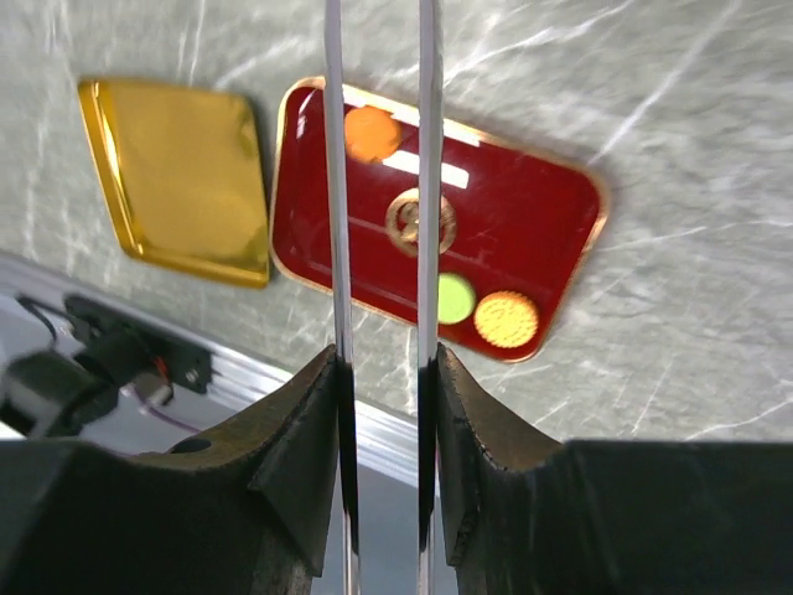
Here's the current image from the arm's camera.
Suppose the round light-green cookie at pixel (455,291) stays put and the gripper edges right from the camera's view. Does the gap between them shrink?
yes
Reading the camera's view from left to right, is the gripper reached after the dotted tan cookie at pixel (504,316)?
no
